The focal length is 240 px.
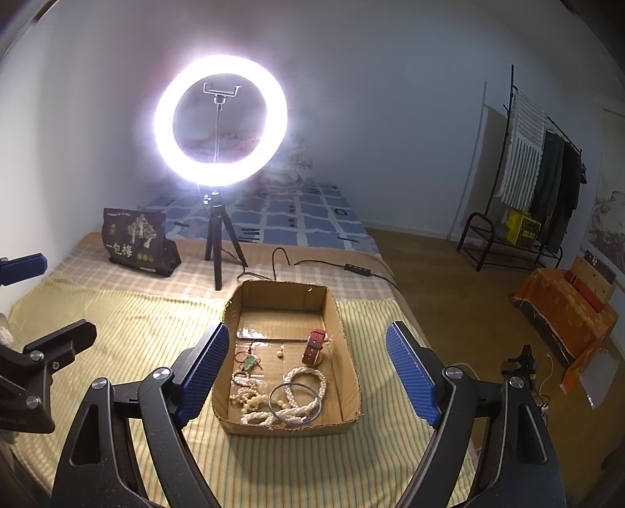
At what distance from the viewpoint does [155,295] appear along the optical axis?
423 mm

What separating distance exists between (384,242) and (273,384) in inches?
60.57

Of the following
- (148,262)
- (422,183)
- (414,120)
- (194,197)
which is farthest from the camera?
(422,183)

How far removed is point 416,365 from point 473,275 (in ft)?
5.755

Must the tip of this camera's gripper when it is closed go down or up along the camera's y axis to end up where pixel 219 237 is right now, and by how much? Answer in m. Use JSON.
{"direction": "up", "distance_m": 0.084}

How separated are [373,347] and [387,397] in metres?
0.101

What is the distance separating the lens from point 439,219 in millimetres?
1861

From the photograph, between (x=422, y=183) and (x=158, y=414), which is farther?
(x=422, y=183)

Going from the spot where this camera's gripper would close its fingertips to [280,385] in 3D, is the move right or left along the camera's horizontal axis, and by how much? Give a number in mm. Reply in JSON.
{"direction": "left", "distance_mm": 38}

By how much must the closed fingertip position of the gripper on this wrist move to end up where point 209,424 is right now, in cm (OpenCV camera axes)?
(-12.8, 17.8, 11.0)

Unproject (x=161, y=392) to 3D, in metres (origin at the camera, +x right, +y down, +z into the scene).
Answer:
(-0.051, 0.046, 0.063)

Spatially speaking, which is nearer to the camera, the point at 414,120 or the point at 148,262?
the point at 148,262

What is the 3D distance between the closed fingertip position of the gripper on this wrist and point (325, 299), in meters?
0.315

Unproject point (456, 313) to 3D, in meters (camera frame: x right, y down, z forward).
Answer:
(0.770, 0.276, 1.054)

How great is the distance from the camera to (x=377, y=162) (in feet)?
5.383

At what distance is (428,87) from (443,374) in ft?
6.622

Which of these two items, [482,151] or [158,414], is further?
[482,151]

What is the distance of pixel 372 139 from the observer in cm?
155.0

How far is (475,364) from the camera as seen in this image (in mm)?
758

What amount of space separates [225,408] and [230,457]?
69 millimetres

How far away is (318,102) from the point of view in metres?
1.415

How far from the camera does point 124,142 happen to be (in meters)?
0.663

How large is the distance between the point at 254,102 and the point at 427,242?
181.6cm

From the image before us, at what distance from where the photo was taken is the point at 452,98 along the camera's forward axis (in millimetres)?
1322

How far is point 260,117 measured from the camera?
386mm

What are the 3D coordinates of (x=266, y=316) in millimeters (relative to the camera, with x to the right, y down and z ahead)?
(-75, 104, 430)

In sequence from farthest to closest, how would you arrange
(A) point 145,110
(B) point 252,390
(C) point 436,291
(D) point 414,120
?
(D) point 414,120 → (C) point 436,291 → (A) point 145,110 → (B) point 252,390
